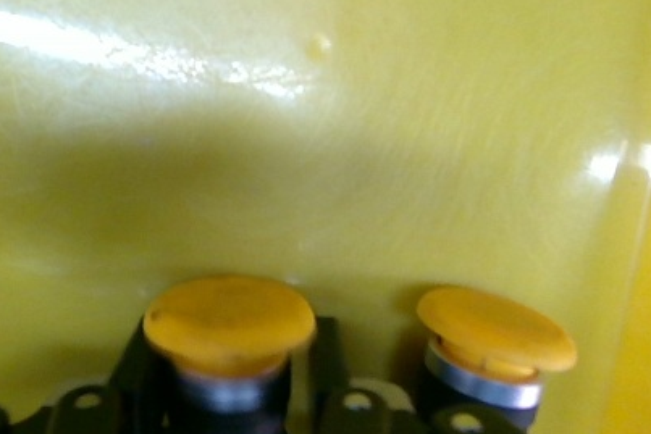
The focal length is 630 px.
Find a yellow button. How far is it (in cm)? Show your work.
Pixel: (220, 326)
Endpoints: (144, 326), (314, 326)
Size in the image = 314 − 144 = 170 px
True size ≈ 3.8 cm
Depth = focal length × true size / size in the image = 630 × 3.8 / 170 = 14.1 cm
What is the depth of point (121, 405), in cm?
11.9
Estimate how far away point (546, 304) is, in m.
0.181
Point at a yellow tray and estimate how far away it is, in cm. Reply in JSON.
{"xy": [364, 21], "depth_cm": 16.8}
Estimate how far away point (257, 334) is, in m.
0.134
